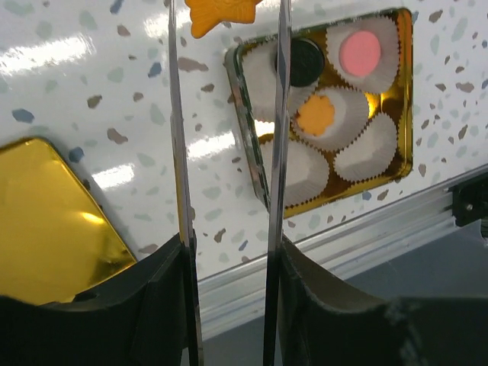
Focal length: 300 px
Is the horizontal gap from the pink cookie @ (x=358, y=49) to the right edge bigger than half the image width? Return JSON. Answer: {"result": "no"}
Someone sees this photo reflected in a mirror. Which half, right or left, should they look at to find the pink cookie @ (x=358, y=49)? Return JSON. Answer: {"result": "left"}
